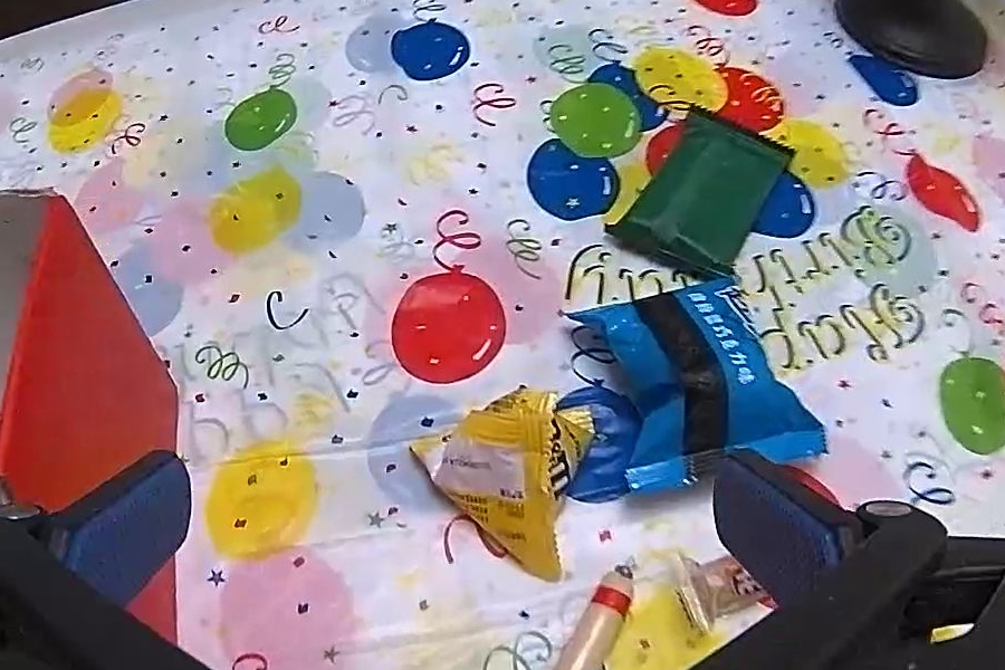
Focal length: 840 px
Is the red box located at column 78, row 362 closer to the image's right edge than to its left edge? no
Suppose a robot labels objects in order along a horizontal pass, and the yellow packet located at column 514, row 480 gets a later label than the blue packet located at column 691, row 392. Did it start at the left or right? right
If this photo were mirrored horizontally, would the yellow packet located at column 514, row 480 appear to the right or left of the blue packet located at column 691, row 392? right
If the gripper ignored the item closer to the image's top edge, which of the green packet located at column 698, row 190 or the blue packet located at column 691, row 392 would it pick? the blue packet
